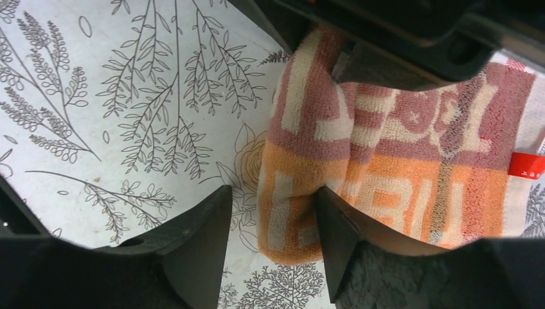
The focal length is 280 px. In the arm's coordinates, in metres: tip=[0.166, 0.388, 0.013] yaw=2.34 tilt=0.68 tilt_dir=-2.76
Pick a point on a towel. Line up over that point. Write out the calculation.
Towel: pixel (407, 150)
Spot straight below the gripper: (273, 190)
Offset right in the image ~ 0.077 m
Offset up in the image ~ 0.018 m
Image right, in the arm's axes = (cos(yaw), sin(yaw)) = (cos(2.34), sin(2.34)) = (-0.696, 0.718)
Image up, in the arm's axes = (-sin(yaw), cos(yaw)) = (-0.718, -0.696)
Move = offset right * image right + offset up * image up = 0.077 * (-0.696, 0.718) + 0.018 * (-0.718, -0.696) = (-0.067, 0.043) m
Target = tip + move = (0.166, 0.388) + (-0.067, 0.043) = (0.099, 0.431) m
Length of the move = sqrt((-0.067)**2 + 0.043**2) = 0.080 m
Lined up before the move (within 0.02 m)? 0.080 >= 0.02, so no
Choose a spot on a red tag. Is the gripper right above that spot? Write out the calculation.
Red tag: pixel (527, 167)
Spot straight below the gripper: (273, 190)
Offset right in the image ~ 0.160 m
Offset up in the image ~ 0.004 m
Image right, in the arm's axes = (cos(yaw), sin(yaw)) = (cos(2.34), sin(2.34)) = (-0.696, 0.718)
Image up, in the arm's axes = (-sin(yaw), cos(yaw)) = (-0.718, -0.696)
Move = offset right * image right + offset up * image up = 0.160 * (-0.696, 0.718) + 0.004 * (-0.718, -0.696) = (-0.114, 0.112) m
Target = tip + move = (0.166, 0.388) + (-0.114, 0.112) = (0.052, 0.500) m
Length of the move = sqrt((-0.114)**2 + 0.112**2) = 0.160 m
Lined up (within 0.02 m)? 0.160 >= 0.02, so no
